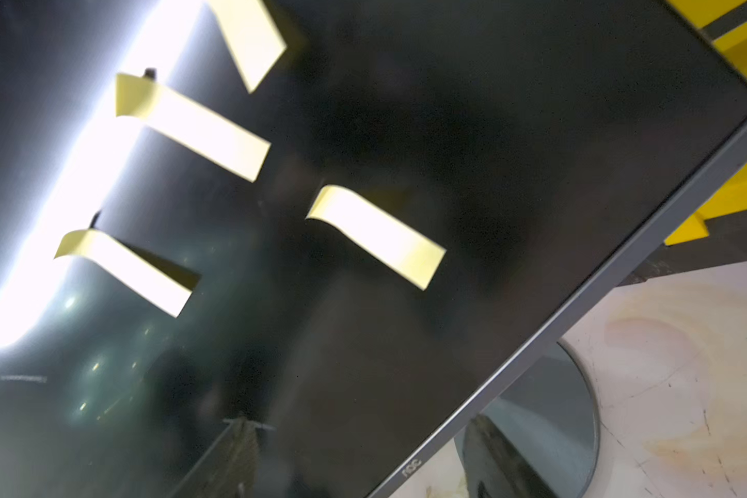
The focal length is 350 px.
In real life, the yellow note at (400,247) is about 7 cm long.
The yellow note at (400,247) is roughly 2 cm across.
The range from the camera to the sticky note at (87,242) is 19 cm.
